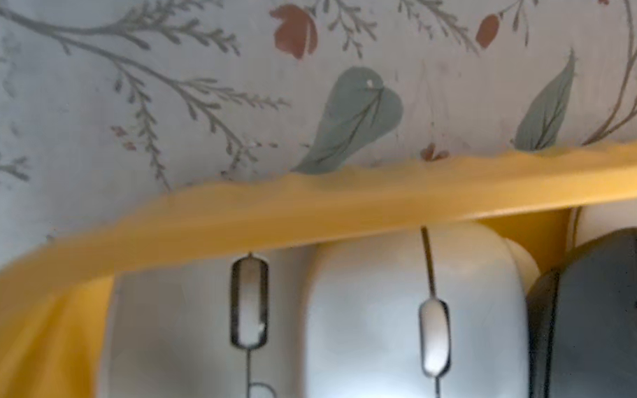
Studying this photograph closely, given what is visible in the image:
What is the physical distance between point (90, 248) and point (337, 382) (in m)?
0.046

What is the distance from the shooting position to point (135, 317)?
0.103 meters

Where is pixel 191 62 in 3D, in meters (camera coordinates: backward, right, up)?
(-0.127, -0.029, 0.030)

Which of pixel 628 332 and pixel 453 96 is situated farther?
pixel 453 96

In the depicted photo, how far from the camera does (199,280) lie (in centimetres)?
10.6

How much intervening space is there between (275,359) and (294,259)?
2.2 cm

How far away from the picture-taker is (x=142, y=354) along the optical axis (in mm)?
103

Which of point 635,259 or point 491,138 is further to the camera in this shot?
point 491,138

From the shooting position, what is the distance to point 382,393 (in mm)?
89

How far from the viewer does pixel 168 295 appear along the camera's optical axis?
10.4 cm

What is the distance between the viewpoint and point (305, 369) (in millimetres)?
91

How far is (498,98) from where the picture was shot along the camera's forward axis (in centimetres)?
13.3

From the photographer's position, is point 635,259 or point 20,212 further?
point 20,212

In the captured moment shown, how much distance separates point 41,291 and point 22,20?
0.246 ft

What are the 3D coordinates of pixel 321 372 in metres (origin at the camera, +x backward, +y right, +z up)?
(-0.089, 0.001, -0.031)

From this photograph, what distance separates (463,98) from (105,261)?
100mm

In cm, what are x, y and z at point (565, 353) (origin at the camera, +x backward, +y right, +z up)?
(-9.5, 5.5, -3.3)

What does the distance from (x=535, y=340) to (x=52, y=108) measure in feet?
0.403

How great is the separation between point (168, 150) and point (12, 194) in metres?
0.037

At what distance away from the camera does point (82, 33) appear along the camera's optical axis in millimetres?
124

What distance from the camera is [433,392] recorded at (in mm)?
89
